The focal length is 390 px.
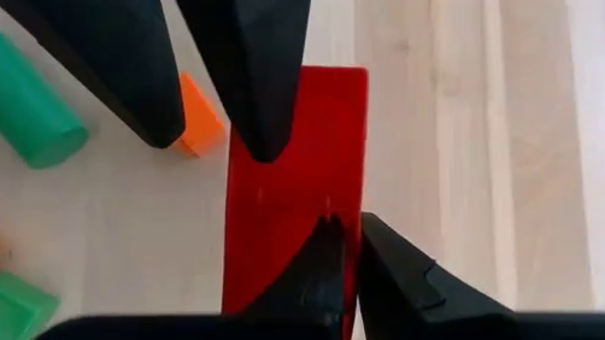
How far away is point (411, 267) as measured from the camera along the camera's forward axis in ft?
0.24

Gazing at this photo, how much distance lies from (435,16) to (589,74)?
0.11 m

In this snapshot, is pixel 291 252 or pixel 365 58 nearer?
pixel 291 252

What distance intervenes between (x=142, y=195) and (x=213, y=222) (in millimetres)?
40

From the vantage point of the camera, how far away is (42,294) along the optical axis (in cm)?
18.6

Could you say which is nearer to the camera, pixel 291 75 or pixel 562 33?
pixel 291 75

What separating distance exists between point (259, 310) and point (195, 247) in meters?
0.16

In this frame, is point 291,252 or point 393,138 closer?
point 291,252

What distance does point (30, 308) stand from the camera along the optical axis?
0.17 meters

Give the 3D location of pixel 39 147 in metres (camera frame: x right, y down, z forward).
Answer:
(-0.120, -0.010, 0.178)

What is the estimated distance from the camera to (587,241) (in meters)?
0.23

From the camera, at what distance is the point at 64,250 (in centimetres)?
19.8

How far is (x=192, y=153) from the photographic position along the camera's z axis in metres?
0.21

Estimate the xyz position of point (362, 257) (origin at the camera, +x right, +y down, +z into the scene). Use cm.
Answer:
(1.4, 2.0, 9.1)

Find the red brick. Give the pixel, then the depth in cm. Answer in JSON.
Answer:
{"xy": [301, 189], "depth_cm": 8.9}

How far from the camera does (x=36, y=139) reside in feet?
0.58

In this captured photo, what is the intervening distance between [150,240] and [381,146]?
0.14 m

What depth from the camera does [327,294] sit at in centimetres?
6.2
